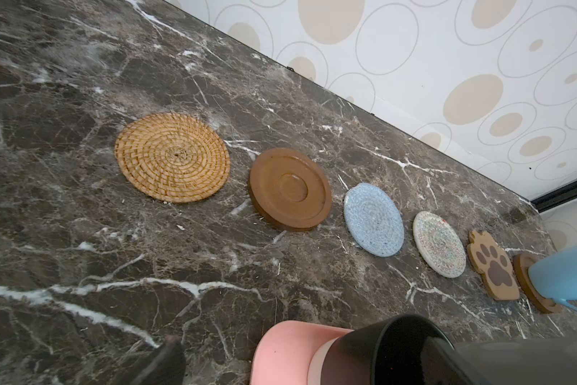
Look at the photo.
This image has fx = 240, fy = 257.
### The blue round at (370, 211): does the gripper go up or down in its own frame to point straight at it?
down

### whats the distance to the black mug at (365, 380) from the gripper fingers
approx. 72 millimeters

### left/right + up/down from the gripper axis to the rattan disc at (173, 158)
left 133 millimeters, then up 25 millimeters

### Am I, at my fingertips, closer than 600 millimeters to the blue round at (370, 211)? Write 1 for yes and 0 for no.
1

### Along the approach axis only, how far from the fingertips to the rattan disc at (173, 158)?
approx. 191 millimeters

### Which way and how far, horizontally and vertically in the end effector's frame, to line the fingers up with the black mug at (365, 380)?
right 37 millimeters, then down 57 millimeters

